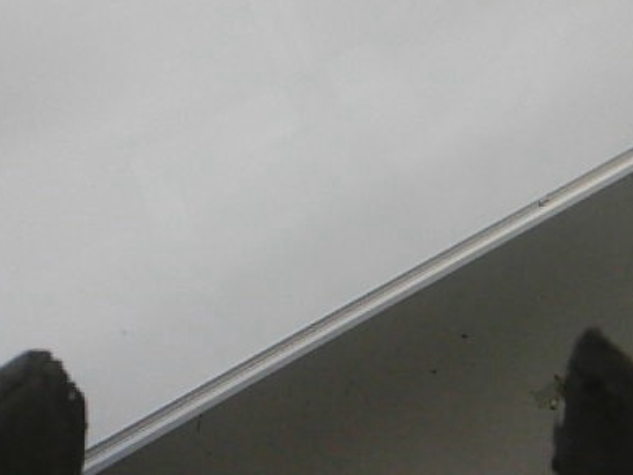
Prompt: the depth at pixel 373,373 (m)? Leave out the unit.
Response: 1.117

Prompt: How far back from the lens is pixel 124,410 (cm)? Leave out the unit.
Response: 41.9

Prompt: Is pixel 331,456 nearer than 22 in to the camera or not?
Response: No.

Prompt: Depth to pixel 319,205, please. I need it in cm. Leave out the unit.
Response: 40.2

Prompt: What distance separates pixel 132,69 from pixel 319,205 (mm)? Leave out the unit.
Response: 122

